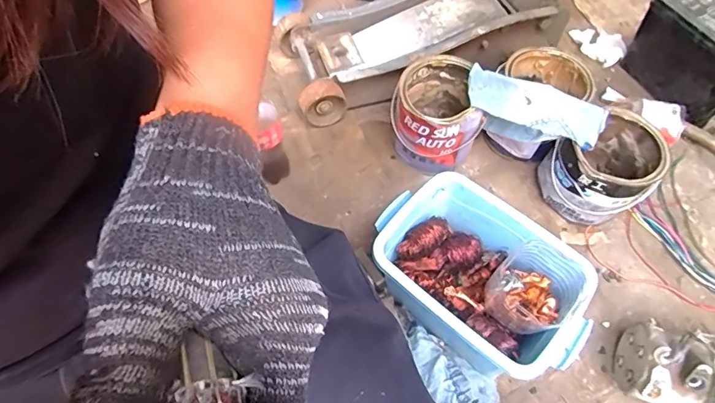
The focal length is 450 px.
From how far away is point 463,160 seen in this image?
2.787 ft

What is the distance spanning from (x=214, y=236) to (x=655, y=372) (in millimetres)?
631

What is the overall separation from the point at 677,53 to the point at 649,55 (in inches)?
3.17

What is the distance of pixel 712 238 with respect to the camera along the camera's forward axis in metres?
0.772

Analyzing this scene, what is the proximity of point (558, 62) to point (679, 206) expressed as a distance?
1.104ft

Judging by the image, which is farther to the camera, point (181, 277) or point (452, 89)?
point (452, 89)

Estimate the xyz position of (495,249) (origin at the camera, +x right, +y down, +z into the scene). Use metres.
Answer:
(0.212, 0.073, 0.692)

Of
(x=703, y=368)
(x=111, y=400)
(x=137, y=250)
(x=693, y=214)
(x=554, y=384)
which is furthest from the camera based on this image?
(x=693, y=214)

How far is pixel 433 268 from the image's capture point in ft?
2.177

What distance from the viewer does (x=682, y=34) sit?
0.820 metres

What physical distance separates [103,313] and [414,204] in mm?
561

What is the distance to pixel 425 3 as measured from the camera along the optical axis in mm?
978

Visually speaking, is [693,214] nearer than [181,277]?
No

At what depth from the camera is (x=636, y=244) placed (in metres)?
0.776

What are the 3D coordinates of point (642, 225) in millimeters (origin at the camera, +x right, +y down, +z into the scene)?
(502, 43, 792)

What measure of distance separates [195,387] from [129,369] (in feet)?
0.067

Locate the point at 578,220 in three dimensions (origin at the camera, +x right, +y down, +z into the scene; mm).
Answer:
(384, 33, 782)

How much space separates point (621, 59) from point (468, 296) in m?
0.709

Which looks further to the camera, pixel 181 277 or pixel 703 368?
pixel 703 368

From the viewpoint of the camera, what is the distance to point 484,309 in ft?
2.106

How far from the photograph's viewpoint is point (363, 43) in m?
0.955

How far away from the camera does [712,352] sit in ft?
1.915

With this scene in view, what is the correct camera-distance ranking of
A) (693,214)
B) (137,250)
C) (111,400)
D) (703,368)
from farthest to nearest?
(693,214) > (703,368) > (137,250) > (111,400)
